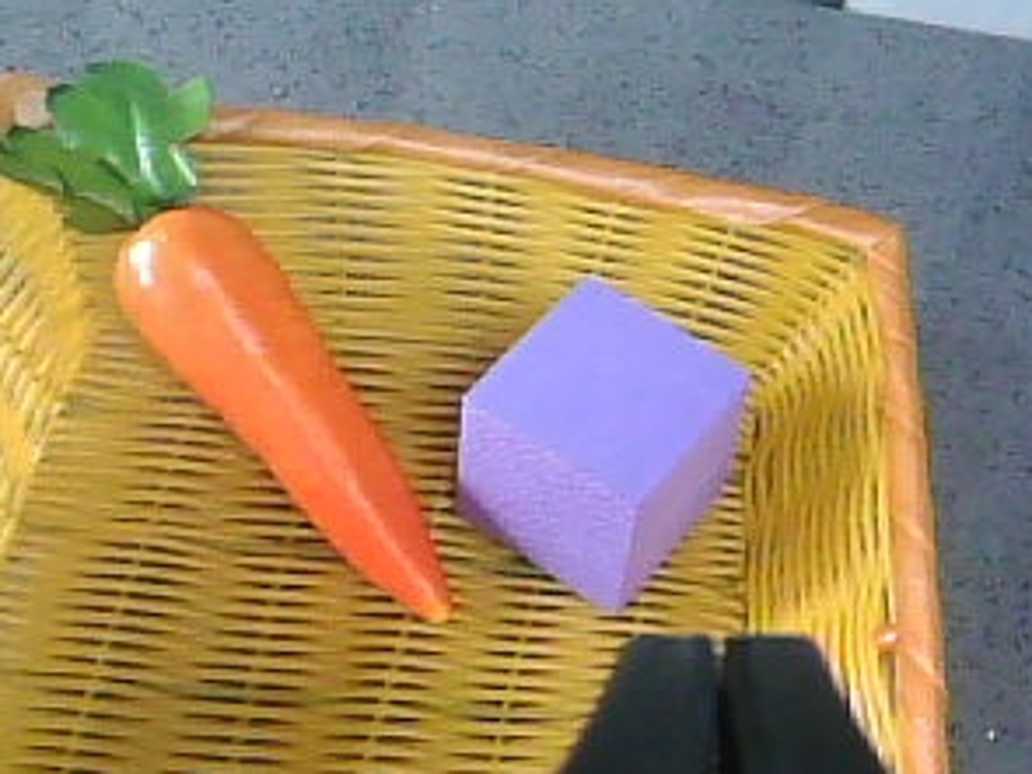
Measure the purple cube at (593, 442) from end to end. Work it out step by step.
Physical span ~ 7.9 cm
Edges: (521, 549), (673, 326)
Span in the image = sqrt((673 - 521)**2 + (549 - 326)**2) = 270 px
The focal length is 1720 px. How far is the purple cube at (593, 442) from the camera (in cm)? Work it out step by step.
Distance = focal length * physical span / span in the image = 1720 * 7.9 / 270 = 50.3 cm
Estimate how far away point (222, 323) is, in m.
0.48
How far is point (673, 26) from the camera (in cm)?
69.8
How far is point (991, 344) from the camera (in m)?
0.63
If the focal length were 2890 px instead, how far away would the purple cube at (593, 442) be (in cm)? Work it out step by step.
Distance = focal length * physical span / span in the image = 2890 * 7.9 / 270 = 84.6 cm
